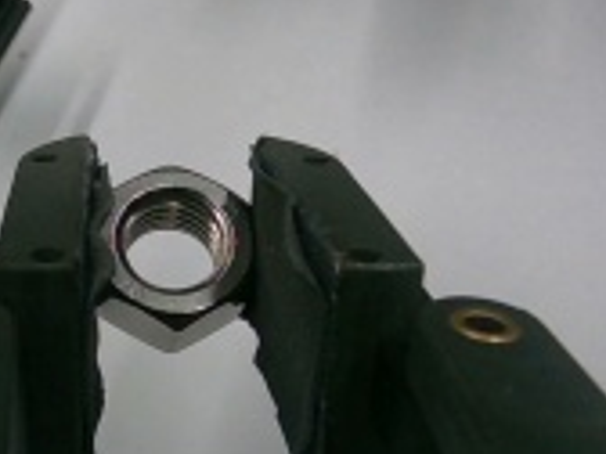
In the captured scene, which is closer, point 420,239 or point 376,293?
point 376,293

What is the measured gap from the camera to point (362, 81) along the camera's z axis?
0.190 meters

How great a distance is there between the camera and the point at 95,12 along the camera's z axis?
0.641 ft

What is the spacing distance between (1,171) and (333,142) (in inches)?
2.93

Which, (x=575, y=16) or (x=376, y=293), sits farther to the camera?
(x=575, y=16)

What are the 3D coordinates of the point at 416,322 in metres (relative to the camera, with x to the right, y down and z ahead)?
(0.010, 0.009, 0.079)

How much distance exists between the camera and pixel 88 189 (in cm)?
9.1

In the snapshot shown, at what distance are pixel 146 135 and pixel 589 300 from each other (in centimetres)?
9.6

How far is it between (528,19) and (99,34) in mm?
104

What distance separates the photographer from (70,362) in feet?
0.246

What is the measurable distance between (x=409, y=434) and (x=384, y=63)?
0.127m

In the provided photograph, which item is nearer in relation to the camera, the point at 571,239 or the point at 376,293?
the point at 376,293

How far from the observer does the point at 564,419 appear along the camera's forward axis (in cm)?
6.7

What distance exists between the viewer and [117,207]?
0.098m

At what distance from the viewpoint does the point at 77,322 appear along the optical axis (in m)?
0.075

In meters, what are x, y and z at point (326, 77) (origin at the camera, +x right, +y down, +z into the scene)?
(0.004, -0.035, 0.190)

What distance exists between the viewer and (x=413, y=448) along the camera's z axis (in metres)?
0.081

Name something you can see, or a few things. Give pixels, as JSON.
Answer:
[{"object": "steel nut", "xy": [178, 250]}]
